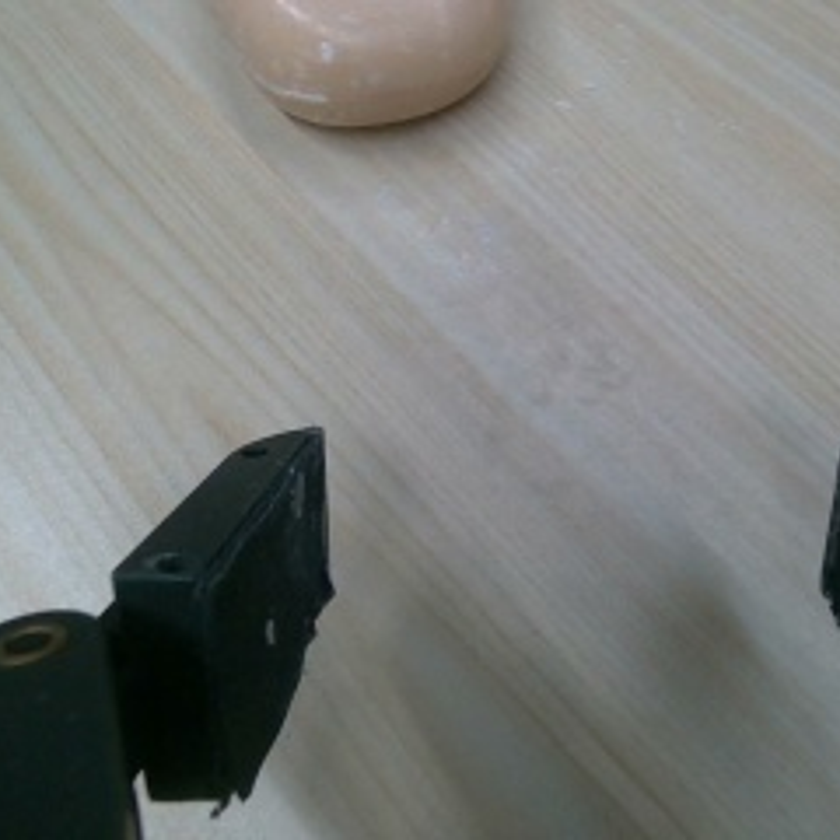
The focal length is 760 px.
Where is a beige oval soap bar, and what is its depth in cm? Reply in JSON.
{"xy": [362, 61], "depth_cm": 13.1}
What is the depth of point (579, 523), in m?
0.125
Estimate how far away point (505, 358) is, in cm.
13.4
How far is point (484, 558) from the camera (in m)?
0.123
